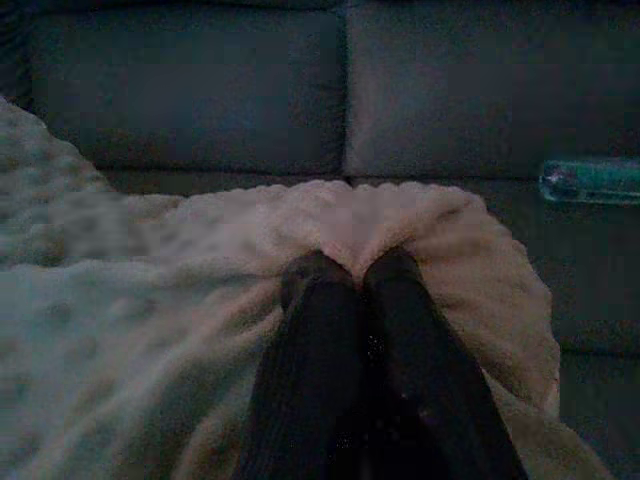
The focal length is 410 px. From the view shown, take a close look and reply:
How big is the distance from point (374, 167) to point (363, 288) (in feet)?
2.006

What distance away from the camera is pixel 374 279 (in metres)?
0.081

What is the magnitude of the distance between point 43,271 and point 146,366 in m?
0.051

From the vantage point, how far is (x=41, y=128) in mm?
208

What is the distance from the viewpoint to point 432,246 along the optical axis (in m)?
0.109

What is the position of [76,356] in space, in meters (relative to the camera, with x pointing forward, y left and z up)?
(0.093, 0.057, -0.028)

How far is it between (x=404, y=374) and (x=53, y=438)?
69mm

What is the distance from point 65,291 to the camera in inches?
4.12

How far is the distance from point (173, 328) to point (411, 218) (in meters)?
0.067

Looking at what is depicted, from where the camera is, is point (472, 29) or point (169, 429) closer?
point (169, 429)

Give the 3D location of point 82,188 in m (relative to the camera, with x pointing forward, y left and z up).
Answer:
(0.179, 0.106, 0.021)

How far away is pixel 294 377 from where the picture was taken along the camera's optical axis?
0.059 metres

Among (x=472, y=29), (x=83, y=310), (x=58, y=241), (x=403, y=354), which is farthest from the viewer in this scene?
(x=472, y=29)

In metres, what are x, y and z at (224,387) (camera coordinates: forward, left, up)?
(0.086, 0.021, -0.032)

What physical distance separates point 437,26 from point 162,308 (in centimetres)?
62.5

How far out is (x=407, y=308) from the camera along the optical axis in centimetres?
7.1

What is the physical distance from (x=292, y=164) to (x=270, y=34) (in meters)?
0.203

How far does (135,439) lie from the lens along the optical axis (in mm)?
75

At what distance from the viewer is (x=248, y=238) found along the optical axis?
11.6 cm

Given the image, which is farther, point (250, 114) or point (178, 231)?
point (250, 114)

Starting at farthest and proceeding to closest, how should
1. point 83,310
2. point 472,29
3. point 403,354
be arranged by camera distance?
point 472,29 → point 83,310 → point 403,354

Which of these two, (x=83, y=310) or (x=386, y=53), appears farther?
(x=386, y=53)

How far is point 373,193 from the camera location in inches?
5.42
